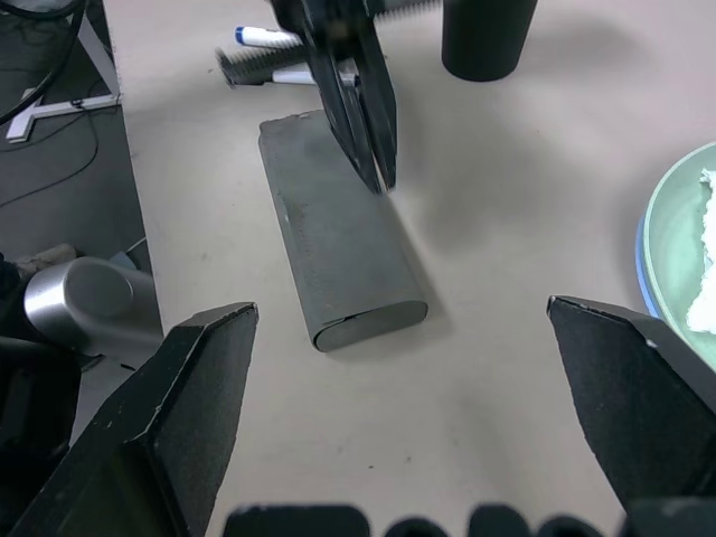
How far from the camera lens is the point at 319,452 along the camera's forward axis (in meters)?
0.200

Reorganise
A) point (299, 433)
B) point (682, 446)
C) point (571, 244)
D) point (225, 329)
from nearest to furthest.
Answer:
point (682, 446)
point (225, 329)
point (299, 433)
point (571, 244)

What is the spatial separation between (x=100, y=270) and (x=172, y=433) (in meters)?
0.377

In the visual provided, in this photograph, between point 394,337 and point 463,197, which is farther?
point 463,197

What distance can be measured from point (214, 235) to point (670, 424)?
0.249 meters

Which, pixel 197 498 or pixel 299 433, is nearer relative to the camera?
pixel 197 498

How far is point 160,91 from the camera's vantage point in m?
0.355

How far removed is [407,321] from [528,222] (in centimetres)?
9.7

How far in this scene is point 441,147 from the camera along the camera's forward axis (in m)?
0.293

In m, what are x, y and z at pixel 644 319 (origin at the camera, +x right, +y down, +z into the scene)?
(0.051, 0.008, 0.076)

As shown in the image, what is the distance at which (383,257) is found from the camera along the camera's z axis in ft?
0.751

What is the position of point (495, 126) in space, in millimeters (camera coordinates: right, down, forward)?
(98, -98, 300)

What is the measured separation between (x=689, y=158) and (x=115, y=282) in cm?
42.7

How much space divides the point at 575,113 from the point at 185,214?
10.70 inches

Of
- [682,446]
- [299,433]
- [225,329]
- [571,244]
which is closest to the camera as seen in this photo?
[682,446]

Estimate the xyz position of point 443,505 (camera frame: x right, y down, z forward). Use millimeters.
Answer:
(38, 98, 184)

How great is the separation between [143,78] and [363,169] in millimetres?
267

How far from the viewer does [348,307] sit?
0.210m

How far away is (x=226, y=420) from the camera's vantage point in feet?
0.277

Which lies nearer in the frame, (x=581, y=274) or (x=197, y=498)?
(x=197, y=498)

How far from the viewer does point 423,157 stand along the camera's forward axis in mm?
289

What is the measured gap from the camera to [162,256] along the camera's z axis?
265mm

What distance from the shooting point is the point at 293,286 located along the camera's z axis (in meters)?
0.248
